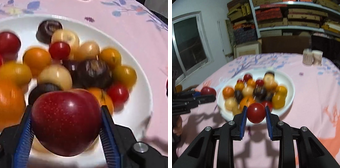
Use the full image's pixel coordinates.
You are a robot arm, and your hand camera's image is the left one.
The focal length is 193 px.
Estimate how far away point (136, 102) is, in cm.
24.5
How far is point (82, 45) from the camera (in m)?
0.27
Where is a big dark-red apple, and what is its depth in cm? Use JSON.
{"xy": [65, 122], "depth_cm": 9.0}
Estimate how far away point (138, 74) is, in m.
0.28
